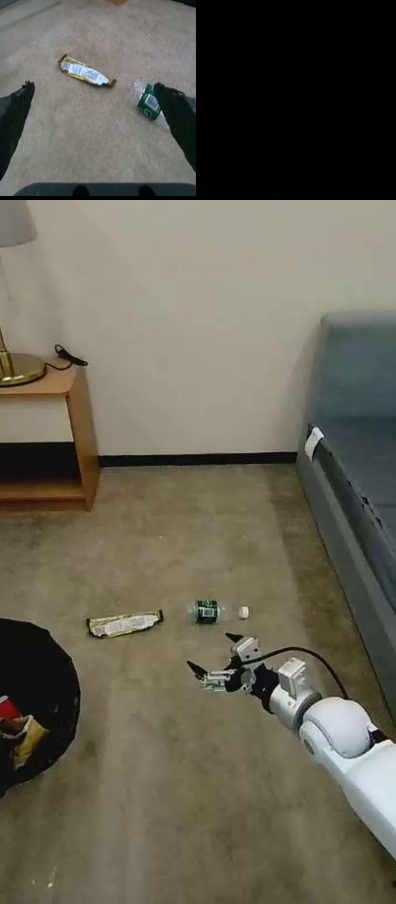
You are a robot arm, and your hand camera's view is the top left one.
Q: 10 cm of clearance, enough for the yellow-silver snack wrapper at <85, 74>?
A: yes
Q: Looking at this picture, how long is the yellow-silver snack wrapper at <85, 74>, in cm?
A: approx. 20.5 cm
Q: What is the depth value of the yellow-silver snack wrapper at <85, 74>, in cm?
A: approx. 49.1 cm
